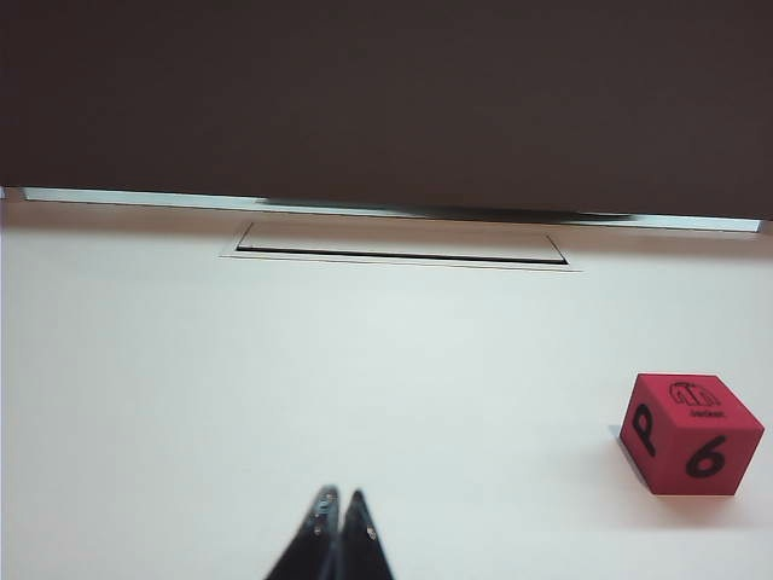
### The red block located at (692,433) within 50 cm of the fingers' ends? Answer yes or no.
Yes

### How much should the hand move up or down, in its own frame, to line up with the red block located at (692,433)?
Down 13.5 cm

